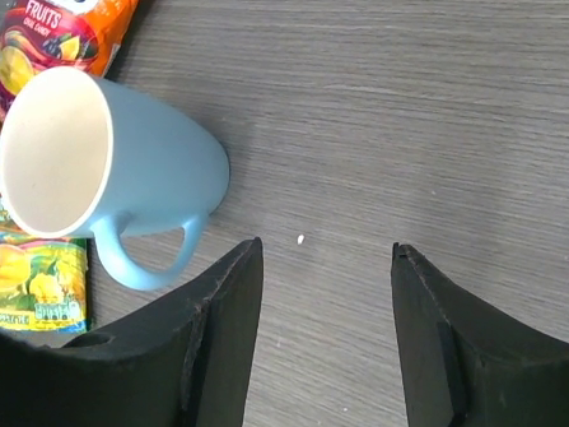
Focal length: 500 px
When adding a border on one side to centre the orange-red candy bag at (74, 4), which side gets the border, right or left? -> Left.
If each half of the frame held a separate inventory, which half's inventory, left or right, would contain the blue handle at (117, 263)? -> Left.
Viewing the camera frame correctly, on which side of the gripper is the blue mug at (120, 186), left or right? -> Left.
